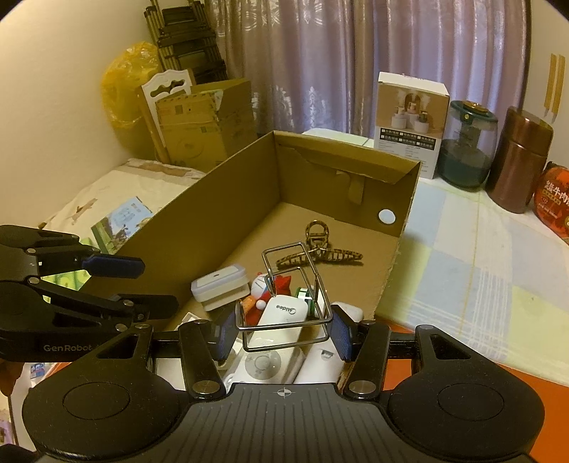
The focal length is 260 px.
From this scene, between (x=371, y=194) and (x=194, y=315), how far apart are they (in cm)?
27.2

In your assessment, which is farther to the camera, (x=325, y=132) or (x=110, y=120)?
(x=110, y=120)

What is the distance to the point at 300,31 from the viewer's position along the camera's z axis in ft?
3.655

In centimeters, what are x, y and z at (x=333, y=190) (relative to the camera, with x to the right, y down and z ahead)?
(7.0, -7.8, 36.7)

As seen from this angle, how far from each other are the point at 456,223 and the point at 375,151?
209 mm

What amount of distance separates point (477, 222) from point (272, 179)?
0.360 metres

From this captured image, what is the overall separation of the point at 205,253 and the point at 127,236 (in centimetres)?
48.7

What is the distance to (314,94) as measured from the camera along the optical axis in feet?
4.545

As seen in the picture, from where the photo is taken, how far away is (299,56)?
1.238 meters

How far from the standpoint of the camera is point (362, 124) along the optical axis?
4.151 ft

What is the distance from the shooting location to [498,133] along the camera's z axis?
35.8 cm

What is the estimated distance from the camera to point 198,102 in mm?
939

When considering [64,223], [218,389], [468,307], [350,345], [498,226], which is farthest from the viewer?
[64,223]

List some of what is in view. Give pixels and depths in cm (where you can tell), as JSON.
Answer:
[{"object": "wire rack", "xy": [291, 285]}, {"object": "remote", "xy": [281, 318]}, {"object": "cardboard box", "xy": [213, 214], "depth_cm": 31.1}]

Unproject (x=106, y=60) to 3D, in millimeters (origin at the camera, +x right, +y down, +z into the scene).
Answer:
(-970, -1018, 950)

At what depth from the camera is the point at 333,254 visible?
1.084 ft

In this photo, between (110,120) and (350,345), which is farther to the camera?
(110,120)

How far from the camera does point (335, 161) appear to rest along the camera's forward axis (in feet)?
1.087
